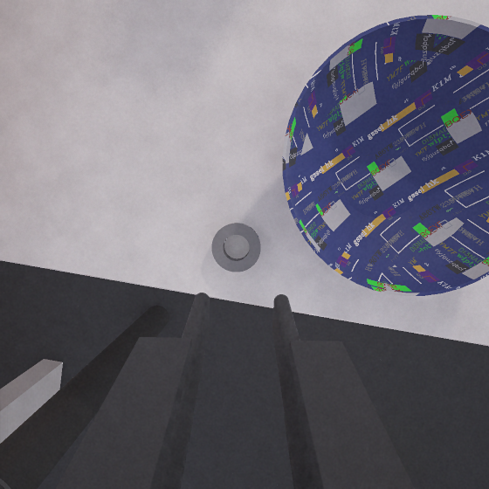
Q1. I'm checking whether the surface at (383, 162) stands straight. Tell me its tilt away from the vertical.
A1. 90°.

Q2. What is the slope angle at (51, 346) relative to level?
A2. 0°.

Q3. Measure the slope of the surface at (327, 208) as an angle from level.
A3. 43°.

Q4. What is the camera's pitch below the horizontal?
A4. 84°.

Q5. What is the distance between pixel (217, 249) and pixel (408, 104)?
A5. 27 cm.

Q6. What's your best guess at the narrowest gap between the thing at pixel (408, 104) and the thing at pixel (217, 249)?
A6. 7 cm.

